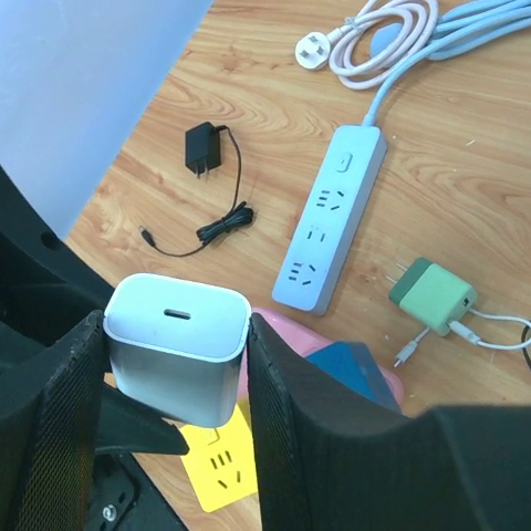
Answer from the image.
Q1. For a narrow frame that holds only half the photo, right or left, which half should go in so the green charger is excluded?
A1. left

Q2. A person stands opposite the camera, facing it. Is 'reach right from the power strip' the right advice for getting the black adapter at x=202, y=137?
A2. yes

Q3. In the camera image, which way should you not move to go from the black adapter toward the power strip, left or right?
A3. left

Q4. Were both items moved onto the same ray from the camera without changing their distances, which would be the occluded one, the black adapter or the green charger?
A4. the black adapter

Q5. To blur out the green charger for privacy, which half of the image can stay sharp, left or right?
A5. left

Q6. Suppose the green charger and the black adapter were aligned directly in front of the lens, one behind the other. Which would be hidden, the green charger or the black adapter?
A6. the black adapter

